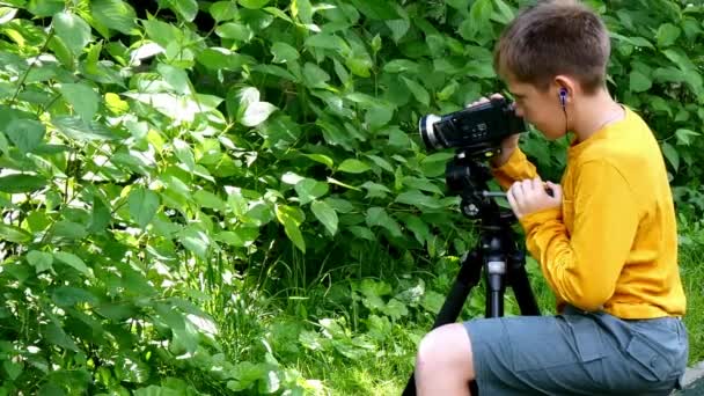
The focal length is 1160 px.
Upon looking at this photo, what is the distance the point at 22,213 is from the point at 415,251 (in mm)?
1830

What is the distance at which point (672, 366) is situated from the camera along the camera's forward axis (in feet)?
9.07

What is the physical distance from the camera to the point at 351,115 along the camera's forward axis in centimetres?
428

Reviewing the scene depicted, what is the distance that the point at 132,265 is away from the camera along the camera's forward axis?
361 centimetres

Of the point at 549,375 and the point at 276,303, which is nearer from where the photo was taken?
the point at 549,375

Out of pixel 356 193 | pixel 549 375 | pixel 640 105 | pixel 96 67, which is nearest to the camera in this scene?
pixel 549 375

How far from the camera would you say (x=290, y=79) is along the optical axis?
4.26 m

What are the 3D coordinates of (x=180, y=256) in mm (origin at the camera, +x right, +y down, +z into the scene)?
(-582, 198, 3941)

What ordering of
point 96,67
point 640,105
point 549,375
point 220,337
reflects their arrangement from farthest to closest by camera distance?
1. point 640,105
2. point 220,337
3. point 96,67
4. point 549,375

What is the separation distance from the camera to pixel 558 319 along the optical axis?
281cm

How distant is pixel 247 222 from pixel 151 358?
0.61m

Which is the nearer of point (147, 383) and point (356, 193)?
point (147, 383)

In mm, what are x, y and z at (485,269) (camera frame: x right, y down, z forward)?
(337, 180, 2938)

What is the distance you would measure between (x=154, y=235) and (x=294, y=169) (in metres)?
0.84

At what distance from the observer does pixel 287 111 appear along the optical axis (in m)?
4.45

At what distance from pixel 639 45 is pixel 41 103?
115 inches

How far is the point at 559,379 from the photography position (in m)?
2.74

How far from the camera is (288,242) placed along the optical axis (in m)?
4.55

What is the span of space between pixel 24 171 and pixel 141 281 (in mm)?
447

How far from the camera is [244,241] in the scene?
4.05 meters

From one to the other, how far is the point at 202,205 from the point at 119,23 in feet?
2.63

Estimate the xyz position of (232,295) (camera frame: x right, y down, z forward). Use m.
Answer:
(-0.42, 0.34, 4.05)

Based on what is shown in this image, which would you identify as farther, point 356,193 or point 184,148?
point 356,193
